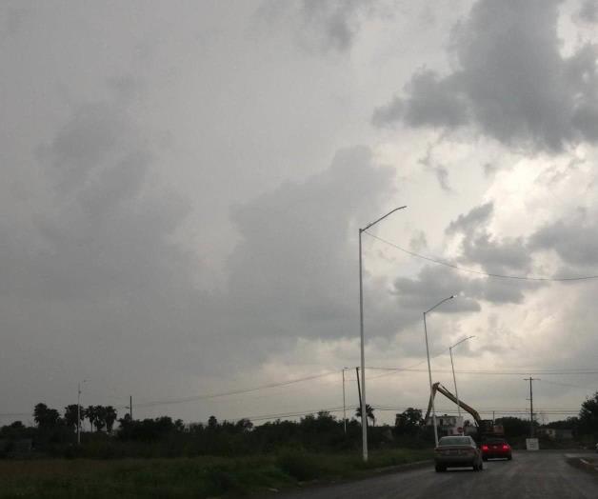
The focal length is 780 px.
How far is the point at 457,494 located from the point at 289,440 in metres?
49.7

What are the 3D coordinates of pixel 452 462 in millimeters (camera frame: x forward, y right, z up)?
(37156, 7322, -10133)

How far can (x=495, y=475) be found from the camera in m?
32.4

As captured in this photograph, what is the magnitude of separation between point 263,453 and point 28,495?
1174 inches

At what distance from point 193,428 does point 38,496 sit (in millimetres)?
50954

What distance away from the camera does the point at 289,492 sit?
2553 centimetres

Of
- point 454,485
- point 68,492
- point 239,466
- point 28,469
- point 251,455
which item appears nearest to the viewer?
point 68,492

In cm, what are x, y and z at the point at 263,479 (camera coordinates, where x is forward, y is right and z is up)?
(2800, -128, -825)

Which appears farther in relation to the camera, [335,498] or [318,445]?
[318,445]

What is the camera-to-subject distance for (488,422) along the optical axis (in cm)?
7975

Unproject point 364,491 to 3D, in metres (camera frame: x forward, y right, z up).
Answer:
(24.25, 2.03, -7.53)

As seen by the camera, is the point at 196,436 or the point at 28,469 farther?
the point at 196,436

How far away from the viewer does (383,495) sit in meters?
22.5

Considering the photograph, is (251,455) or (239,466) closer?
(239,466)

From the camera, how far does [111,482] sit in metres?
22.9

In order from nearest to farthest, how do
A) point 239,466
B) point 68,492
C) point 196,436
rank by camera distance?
point 68,492 < point 239,466 < point 196,436

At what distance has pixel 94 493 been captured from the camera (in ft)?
63.5

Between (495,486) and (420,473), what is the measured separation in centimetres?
1130

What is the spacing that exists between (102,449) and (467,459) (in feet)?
118

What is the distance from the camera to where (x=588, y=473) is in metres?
33.8

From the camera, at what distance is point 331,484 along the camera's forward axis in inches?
1174

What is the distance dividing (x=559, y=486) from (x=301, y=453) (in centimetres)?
1324

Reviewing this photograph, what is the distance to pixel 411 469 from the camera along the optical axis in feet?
139
